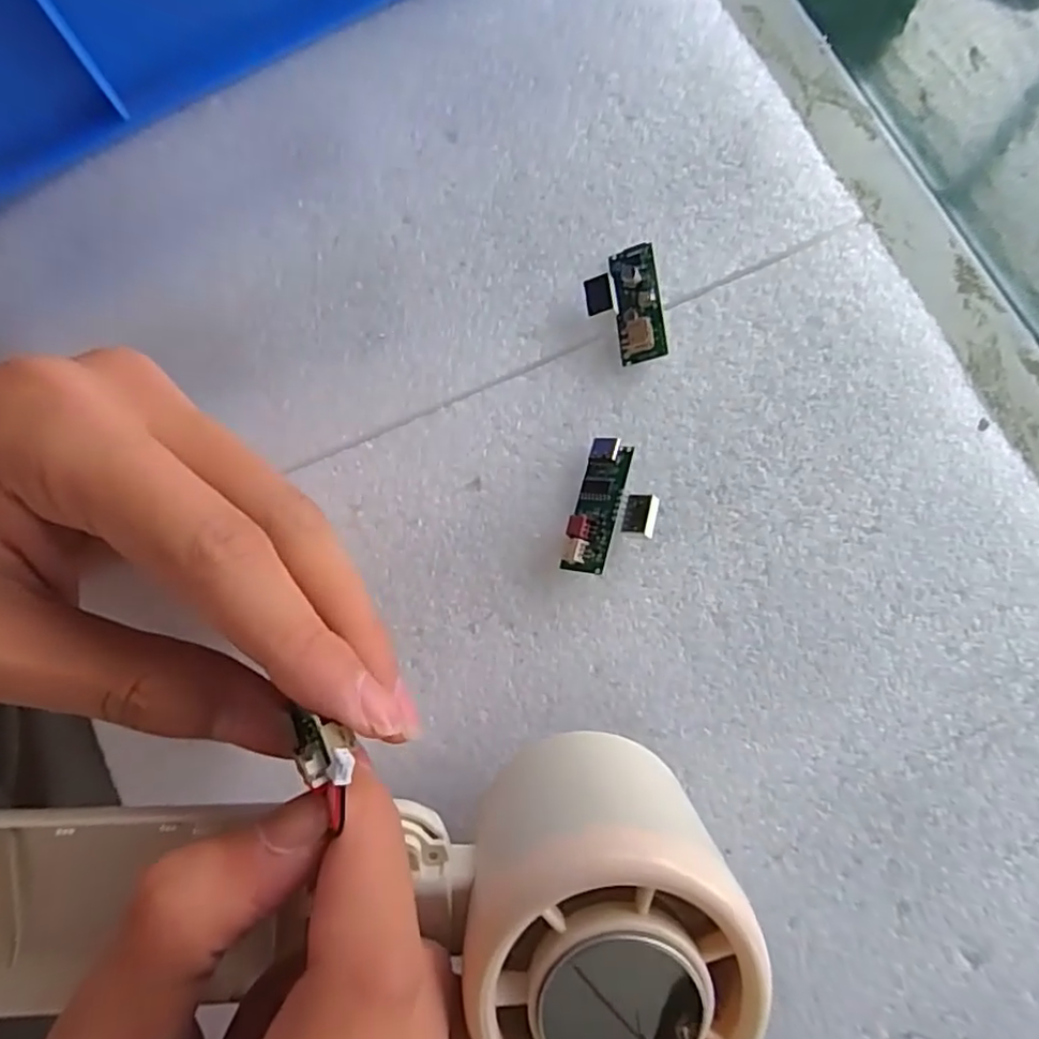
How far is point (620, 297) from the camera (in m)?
0.200
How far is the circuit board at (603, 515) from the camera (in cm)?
19.0
